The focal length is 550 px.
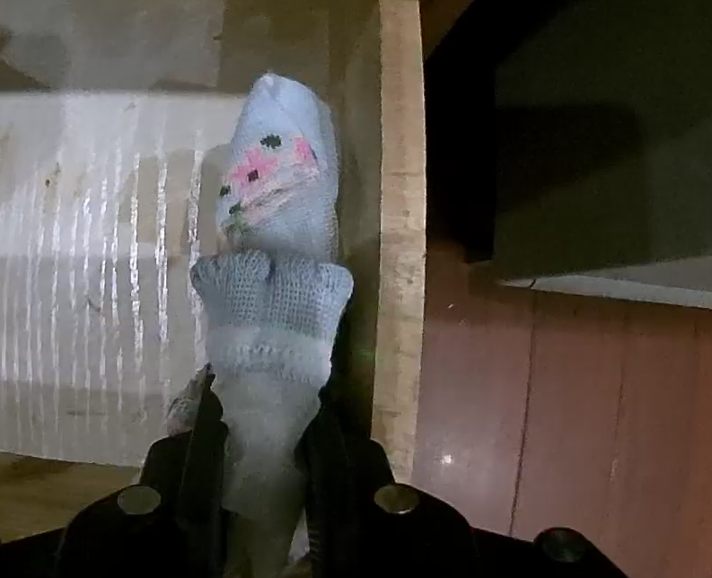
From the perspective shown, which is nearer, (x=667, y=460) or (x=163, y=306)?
(x=163, y=306)

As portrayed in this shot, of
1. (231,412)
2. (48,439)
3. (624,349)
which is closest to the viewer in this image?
(231,412)

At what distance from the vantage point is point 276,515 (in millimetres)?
95

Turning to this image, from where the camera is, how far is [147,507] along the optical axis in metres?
0.076

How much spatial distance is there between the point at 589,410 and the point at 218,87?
0.563 meters

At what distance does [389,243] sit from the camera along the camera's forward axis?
12.0 centimetres

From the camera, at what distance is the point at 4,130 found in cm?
14.6

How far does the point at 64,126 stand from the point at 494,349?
1.561ft

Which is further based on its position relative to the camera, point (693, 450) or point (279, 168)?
point (693, 450)

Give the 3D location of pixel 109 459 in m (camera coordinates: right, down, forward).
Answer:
(-0.075, 0.055, 0.155)

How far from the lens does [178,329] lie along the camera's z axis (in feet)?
0.526

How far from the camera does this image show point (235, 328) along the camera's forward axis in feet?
0.353

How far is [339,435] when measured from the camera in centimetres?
10.2

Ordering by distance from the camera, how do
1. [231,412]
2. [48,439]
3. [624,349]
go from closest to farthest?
1. [231,412]
2. [48,439]
3. [624,349]

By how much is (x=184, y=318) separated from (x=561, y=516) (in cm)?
57.3

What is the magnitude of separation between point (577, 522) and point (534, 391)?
7.45 inches

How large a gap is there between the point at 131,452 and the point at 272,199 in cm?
9.7

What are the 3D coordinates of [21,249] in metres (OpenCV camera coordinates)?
(-0.103, -0.011, 0.149)

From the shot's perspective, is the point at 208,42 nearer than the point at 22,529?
No

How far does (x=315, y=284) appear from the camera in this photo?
111 millimetres

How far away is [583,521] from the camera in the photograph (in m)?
0.588

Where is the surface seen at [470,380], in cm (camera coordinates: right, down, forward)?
(11.6, 9.1, 54.4)

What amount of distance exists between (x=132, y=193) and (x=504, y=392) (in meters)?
0.474
